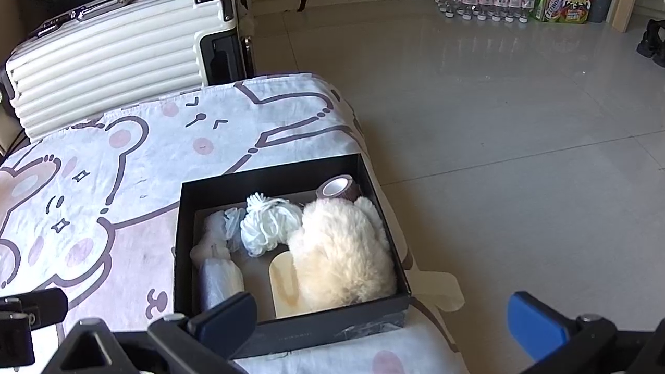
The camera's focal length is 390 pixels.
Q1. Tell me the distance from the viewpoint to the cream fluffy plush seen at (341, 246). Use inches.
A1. 12.6in

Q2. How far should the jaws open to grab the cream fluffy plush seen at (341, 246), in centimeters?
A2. 8.8cm

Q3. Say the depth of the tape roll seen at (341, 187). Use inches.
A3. 16.3in

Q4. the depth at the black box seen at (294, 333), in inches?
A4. 11.9in

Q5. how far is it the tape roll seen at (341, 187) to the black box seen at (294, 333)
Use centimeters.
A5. 16.9cm

